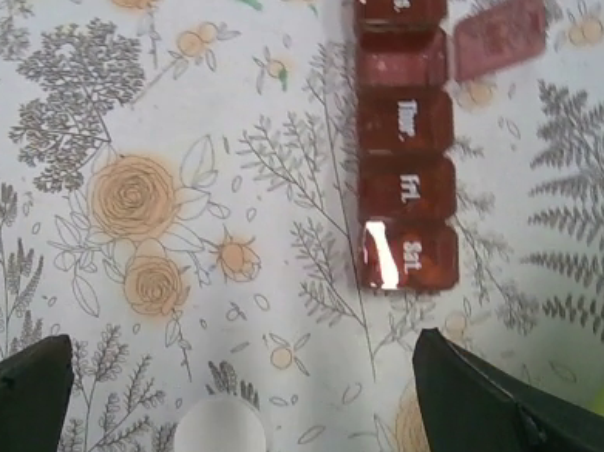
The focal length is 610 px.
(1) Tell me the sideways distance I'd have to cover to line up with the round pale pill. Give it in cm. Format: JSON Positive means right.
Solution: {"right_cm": -1.1}
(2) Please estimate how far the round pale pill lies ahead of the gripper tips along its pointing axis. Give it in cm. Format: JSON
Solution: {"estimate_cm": 2.5}
